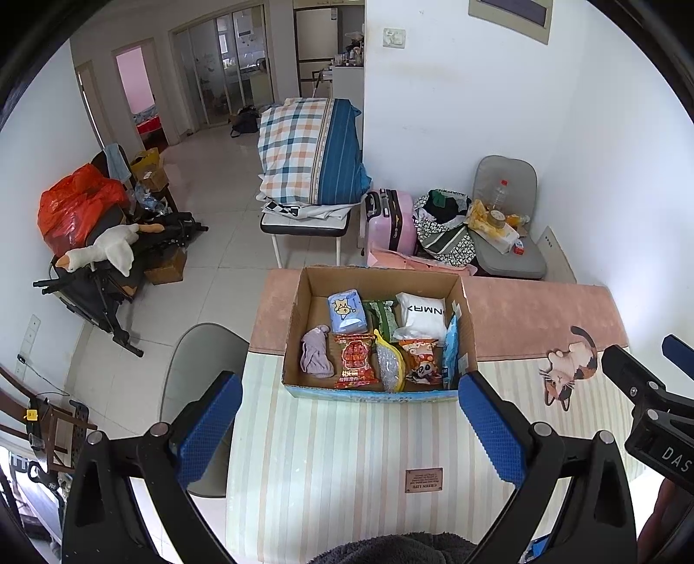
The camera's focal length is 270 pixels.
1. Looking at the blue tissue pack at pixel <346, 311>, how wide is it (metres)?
Probably around 0.074 m.
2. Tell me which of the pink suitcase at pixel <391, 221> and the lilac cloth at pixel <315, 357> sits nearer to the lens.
That's the lilac cloth.
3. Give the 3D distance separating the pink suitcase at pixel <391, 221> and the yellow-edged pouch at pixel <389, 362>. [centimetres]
I get 80.4 cm.
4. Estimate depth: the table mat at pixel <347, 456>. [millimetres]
Approximately 438 mm.
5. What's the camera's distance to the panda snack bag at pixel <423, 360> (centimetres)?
Roughly 48.8 cm from the viewpoint.
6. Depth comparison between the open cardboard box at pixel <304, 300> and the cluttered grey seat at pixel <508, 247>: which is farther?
The cluttered grey seat is deeper.
